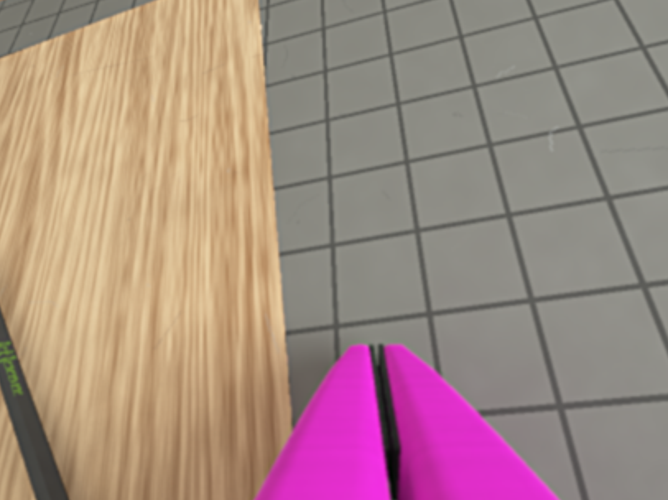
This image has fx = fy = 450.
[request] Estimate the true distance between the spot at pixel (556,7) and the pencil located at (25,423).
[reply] 23.0 cm
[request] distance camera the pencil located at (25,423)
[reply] 14.1 cm
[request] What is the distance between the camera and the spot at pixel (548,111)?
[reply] 14.9 cm
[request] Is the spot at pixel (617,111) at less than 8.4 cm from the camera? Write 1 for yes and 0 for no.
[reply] 0
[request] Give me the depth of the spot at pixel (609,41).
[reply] 15.5 cm
